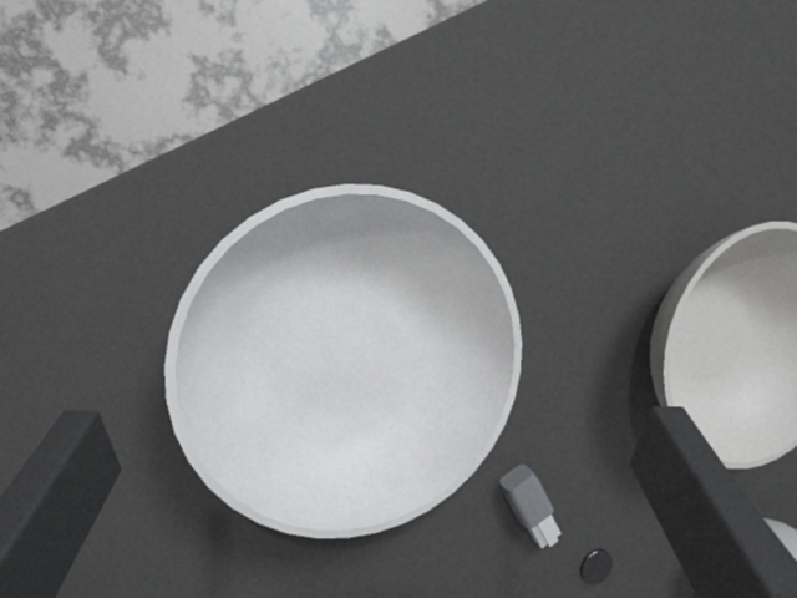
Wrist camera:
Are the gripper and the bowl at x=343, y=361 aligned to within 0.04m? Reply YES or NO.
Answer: NO
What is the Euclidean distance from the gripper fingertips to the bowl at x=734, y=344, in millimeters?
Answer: 247mm
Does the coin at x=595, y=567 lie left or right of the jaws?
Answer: Right
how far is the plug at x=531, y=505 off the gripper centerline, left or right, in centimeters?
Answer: Right 6.7cm
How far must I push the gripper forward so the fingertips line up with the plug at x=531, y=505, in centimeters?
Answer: 7.6cm
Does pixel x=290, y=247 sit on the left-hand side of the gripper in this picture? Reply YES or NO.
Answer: YES
